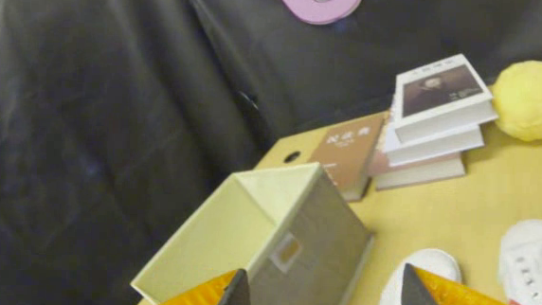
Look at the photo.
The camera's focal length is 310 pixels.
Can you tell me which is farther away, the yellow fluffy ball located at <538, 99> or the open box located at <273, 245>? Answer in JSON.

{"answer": "yellow fluffy ball"}

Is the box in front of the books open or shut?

Open

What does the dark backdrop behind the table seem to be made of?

Black fabric

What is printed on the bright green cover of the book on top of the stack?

The top book's cover isn't bright green; it is white with a dark picture on it.

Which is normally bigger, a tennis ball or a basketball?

A basketball is normally bigger than a tennis ball.

